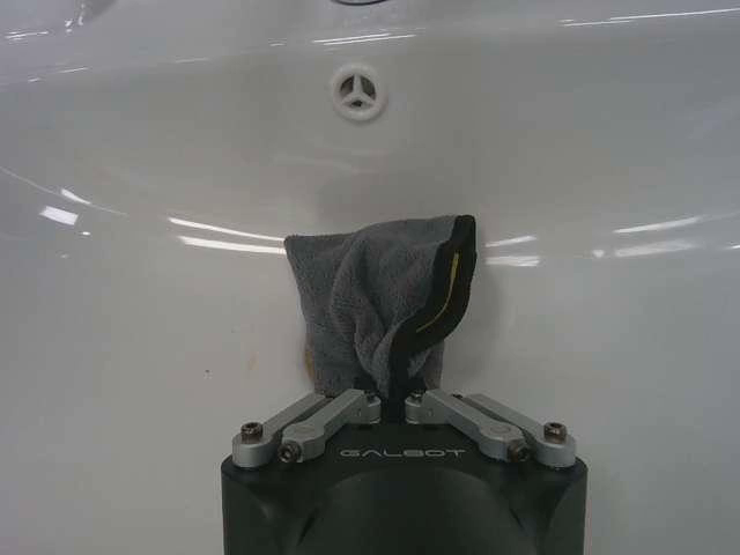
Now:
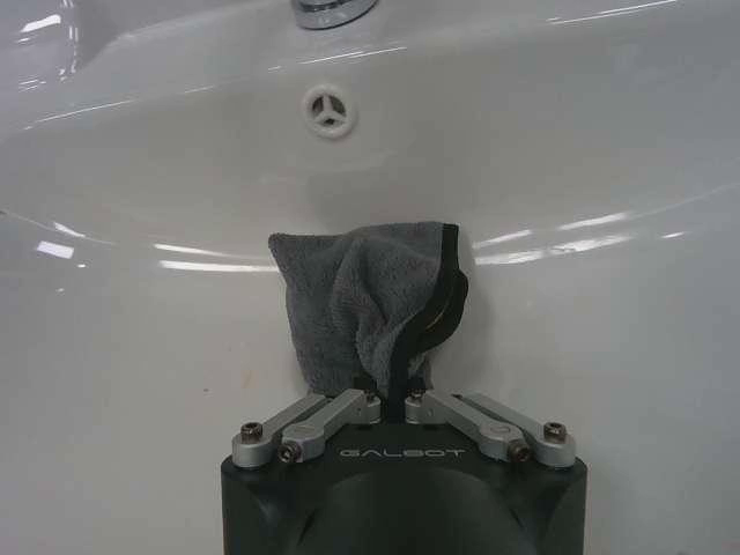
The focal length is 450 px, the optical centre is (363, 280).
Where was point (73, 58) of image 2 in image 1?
[81, 10]
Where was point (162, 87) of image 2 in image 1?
[181, 52]
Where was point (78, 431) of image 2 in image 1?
[74, 403]
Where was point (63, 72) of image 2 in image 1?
[69, 23]
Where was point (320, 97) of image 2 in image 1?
[351, 77]
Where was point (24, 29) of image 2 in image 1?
out of view
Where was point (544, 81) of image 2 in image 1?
[586, 81]
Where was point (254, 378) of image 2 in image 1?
[260, 361]
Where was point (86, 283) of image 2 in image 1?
[86, 251]
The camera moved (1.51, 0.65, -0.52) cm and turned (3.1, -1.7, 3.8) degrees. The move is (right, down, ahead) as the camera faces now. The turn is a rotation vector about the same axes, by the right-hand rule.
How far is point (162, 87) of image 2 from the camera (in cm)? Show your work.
In image 1: (181, 52)
Lens distortion: small
With the camera's turn undone = (181, 52) rotated by (-3.1, 1.7, -3.8) degrees = (187, 96)
Shift in x = 187 − 162 = 25 px
Pixels from centre = 187 − 363 = -176 px
Depth = (focal length × move right − pixels from centre × move ahead) ÷ shift = (450 × 1.51 − (-176) × (-0.52)) ÷ 25 = (679.5 − 91.52) ÷ 25 = 587.98 ÷ 25 = 23.5 cm
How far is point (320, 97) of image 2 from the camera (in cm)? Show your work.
In image 1: (351, 77)
Lens distortion: small
With the camera's turn undone = (351, 77) rotated by (-3.1, 1.7, -3.8) degrees = (352, 107)
Shift in x = 352 − 320 = 32 px
Pixels from centre = 352 − 363 = -11 px
Depth = (focal length × move right − pixels from centre × move ahead) ÷ shift = (450 × 1.51 − (-11) × (-0.52)) ÷ 32 = (679.5 − 5.72) ÷ 32 = 673.78 ÷ 32 = 21.1 cm
